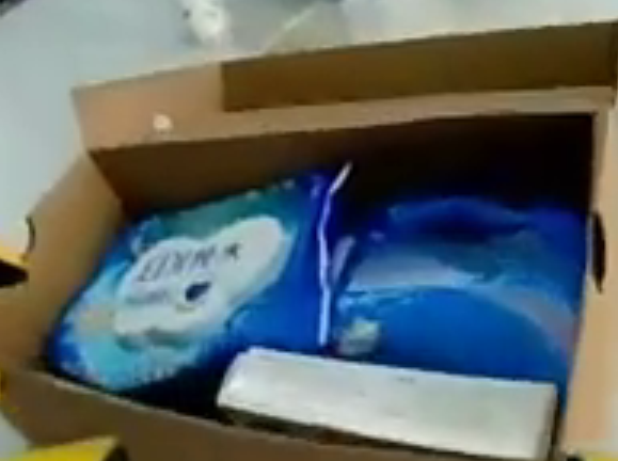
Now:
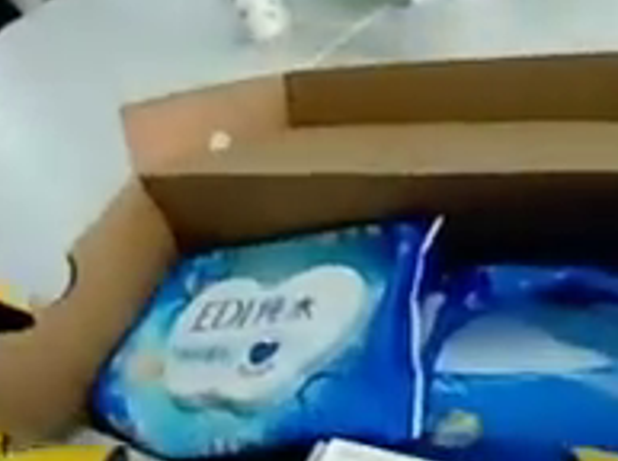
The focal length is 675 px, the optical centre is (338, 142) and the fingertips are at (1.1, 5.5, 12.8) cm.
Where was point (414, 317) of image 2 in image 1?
[322, 246]
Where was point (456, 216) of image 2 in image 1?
[361, 164]
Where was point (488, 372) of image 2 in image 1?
[386, 288]
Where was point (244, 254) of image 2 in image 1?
[182, 216]
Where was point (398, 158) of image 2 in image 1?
[313, 120]
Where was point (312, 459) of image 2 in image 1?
[233, 366]
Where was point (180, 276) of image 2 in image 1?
[127, 240]
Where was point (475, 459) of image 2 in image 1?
[375, 357]
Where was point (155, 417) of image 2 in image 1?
[103, 357]
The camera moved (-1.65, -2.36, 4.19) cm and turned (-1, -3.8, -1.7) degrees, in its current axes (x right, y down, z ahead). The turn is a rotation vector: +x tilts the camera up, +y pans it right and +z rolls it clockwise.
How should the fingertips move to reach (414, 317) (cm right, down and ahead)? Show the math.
In image 1: (322, 246)
Lens distortion: small
With the camera's turn undone = (322, 246) rotated by (1, 3.8, 1.7) degrees = (364, 234)
Parallax in y = 234 - 317 = -83 px
Pixels from centre = 234 - 142 = 92 px
Depth = (focal length * move down - pixels from centre * move ahead) / parallax = (675 * (-2.36) - 92 * 4.19) / (-83) = (-1593 - 385.48) / (-83) = -1978.48 / (-83) = 23.8 cm
Right of the camera: about 2.8 cm
Down from the camera: about 6.4 cm
Offset = (right, down, depth) - fingertips = (2.8, 6.4, 23.8) - (1.1, 5.5, 12.8) = (1.7, 0.9, 11.0) cm
Between the fingers? no
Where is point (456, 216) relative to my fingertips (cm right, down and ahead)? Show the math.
In image 1: (361, 164)
Lens distortion: small
With the camera's turn undone = (361, 164) rotated by (1, 3.8, 1.7) degrees = (405, 154)
Parallax in y = 154 - 216 = -62 px
Pixels from centre = 154 - 142 = 12 px
Depth = (focal length * move down - pixels from centre * move ahead) / parallax = (675 * (-2.36) - 12 * 4.19) / (-62) = (-1593 - 50.28) / (-62) = -1643.28 / (-62) = 26.5 cm
Right of the camera = (x - centre x) * depth / focal length = (456 - 338) * 26.5 / 675 = 4.6 cm
Down from the camera = (y - centre y) * depth / focal length = (216 - 142) * 26.5 / 675 = 2.9 cm
Offset = (right, down, depth) - fingertips = (4.6, 2.9, 26.5) - (1.1, 5.5, 12.8) = (3.5, -2.6, 13.7) cm
Between the fingers? no
